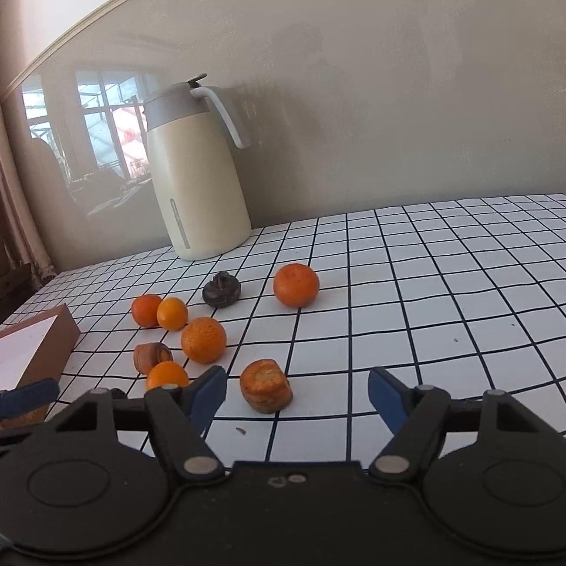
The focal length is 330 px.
(1) Moving the cream thermos jug which way, left or right, would make it more off-centre in the picture?
Solution: left
(2) Claim one: the cream thermos jug is longer than the dark mangosteen. Claim two: the cream thermos jug is shorter than the dark mangosteen. Which one can be rejected, claim two or claim one?
Solution: claim two
(3) Which half of a mirrored copy of this photo contains the cream thermos jug, left or right?
Solution: right
